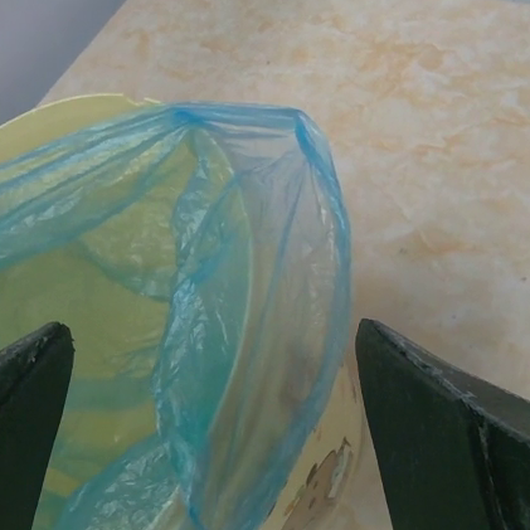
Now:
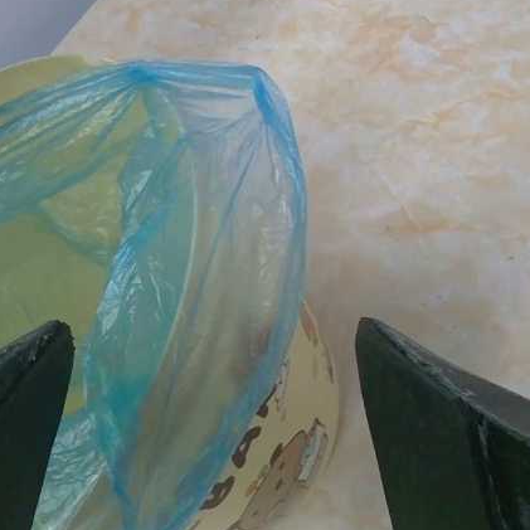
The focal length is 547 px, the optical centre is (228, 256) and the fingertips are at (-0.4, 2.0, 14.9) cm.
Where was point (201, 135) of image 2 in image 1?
[249, 175]
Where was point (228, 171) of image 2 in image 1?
[278, 211]
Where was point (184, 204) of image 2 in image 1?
[240, 244]
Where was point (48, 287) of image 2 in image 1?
[75, 310]
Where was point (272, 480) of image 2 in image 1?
[307, 499]
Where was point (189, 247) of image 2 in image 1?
[247, 285]
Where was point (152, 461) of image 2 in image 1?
[220, 487]
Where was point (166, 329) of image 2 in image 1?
[230, 363]
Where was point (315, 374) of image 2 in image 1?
[342, 395]
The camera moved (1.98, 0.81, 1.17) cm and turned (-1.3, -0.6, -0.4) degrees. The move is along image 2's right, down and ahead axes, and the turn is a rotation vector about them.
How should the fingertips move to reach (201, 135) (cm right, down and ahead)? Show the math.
In image 1: (249, 175)
Lens distortion: small
Without the rotation = (249, 175) rotated by (1.3, 0.6, 0.4) degrees = (255, 162)
Disparity in x = 255 - 201 = 54 px
Pixels from centre = 255 - 228 = 27 px
Depth = (focal length · move right - pixels from centre · move ahead) / disparity = (547 · 1.98 - 27 · 1.17) / 54 = (1083.06 - 31.59) / 54 = 1051.47 / 54 = 19.5 cm
Right of the camera = (x - centre x) · depth / focal length = (201 - 228) · 19.5 / 547 = -1.0 cm
Down from the camera = (y - centre y) · depth / focal length = (135 - 256) · 19.5 / 547 = -4.3 cm
From the fingertips = (right, down, depth) - fingertips = (-1.0, -4.3, 19.5) - (-0.4, 2.0, 14.9) = (-0.6, -6.3, 4.6) cm
Would the fingertips close on that exact spot? no
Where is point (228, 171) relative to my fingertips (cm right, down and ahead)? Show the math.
In image 1: (278, 211)
Lens distortion: small
Without the rotation = (278, 211) rotated by (1.3, 0.6, 0.4) degrees = (284, 199)
Disparity in x = 284 - 228 = 56 px
Pixels from centre = 284 - 228 = 56 px
Depth = (focal length · move right - pixels from centre · move ahead) / disparity = (547 · 1.98 - 56 · 1.17) / 56 = (1083.06 - 65.52) / 56 = 1017.54 / 56 = 18.2 cm
Right of the camera = (x - centre x) · depth / focal length = (228 - 228) · 18.2 / 547 = 0.0 cm
Down from the camera = (y - centre y) · depth / focal length = (171 - 256) · 18.2 / 547 = -2.8 cm
From the fingertips = (right, down, depth) - fingertips = (0.0, -2.8, 18.2) - (-0.4, 2.0, 14.9) = (0.4, -4.8, 3.3) cm
Would the fingertips close on that exact spot? no
